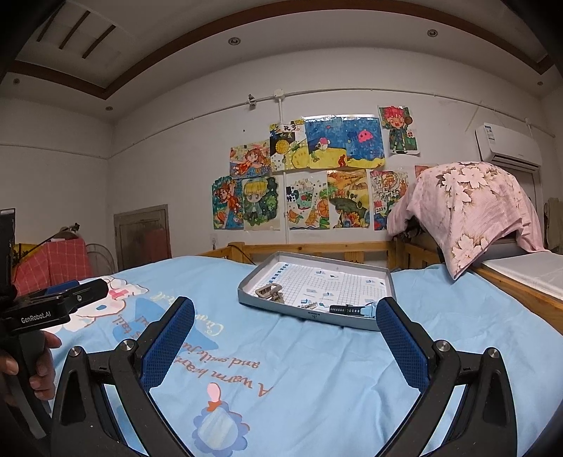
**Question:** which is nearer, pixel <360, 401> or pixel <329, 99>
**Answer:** Pixel <360, 401>.

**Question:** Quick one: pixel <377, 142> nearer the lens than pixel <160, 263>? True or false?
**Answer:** False.

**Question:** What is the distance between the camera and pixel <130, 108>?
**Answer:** 1.70 meters.

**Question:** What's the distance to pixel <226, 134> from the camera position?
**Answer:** 1.46 meters.

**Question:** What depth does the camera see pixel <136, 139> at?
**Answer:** 1.72 meters.

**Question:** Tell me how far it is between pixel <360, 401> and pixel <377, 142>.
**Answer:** 1.41 meters.

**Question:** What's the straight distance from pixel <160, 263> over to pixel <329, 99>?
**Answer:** 1.42 meters.

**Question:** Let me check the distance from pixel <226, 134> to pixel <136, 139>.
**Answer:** 1.18 meters.

